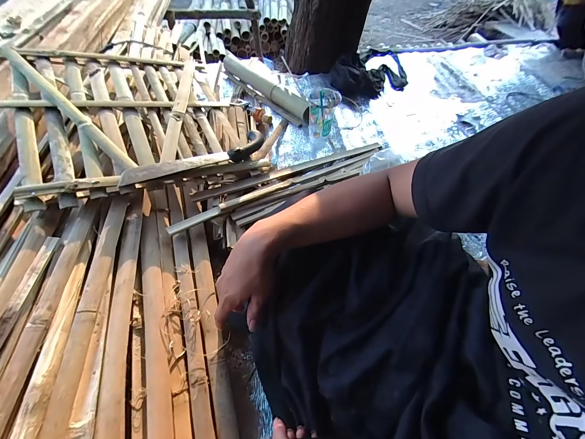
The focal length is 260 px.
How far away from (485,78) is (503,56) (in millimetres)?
230

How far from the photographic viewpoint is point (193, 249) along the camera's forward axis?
1.839 ft

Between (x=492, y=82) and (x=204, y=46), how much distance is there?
2.281 metres

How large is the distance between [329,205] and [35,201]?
1.697 ft

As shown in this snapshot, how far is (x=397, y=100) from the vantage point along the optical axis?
100.3 cm

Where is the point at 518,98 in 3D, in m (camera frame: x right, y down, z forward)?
(0.895, -0.481, 1.037)

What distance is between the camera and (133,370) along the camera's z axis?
410 mm

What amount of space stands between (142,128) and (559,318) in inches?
30.48

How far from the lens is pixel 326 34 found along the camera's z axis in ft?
3.413

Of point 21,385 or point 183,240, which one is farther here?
point 183,240

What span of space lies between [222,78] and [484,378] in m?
1.237

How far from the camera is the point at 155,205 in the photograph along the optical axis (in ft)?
1.890

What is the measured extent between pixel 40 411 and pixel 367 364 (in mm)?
428

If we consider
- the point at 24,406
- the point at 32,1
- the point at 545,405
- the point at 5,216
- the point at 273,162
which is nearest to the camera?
the point at 545,405

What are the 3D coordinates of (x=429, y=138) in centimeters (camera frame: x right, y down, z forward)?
(47.1, -27.8, 89.5)

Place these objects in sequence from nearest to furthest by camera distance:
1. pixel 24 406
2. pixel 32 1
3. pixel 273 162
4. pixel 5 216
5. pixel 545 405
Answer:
pixel 545 405
pixel 24 406
pixel 5 216
pixel 273 162
pixel 32 1

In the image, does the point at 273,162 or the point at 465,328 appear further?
the point at 273,162

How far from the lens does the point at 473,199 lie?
0.266 meters

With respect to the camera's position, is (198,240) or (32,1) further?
(32,1)

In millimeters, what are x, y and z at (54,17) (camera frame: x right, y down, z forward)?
(-839, -711, 921)

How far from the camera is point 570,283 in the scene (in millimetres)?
207

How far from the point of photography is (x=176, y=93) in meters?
0.738

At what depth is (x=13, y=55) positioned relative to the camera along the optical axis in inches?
23.61
